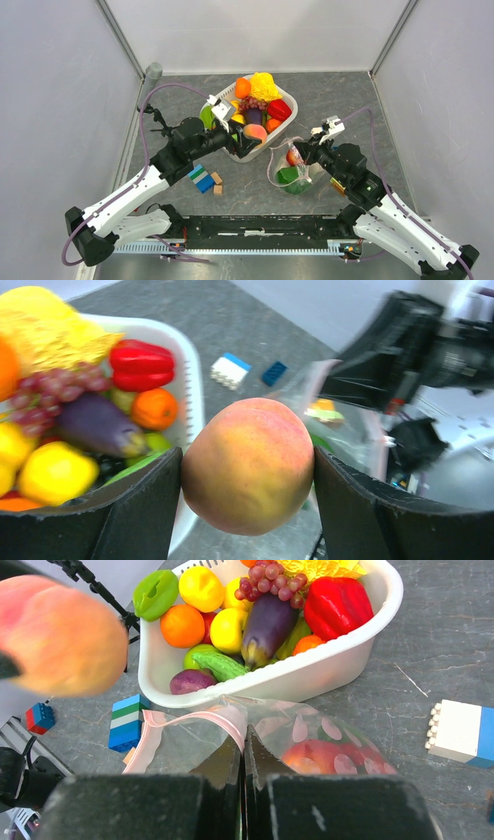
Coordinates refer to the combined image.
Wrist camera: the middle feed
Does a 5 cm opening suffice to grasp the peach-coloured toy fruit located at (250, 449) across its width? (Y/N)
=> N
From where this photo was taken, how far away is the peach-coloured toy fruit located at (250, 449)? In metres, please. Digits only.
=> 0.117
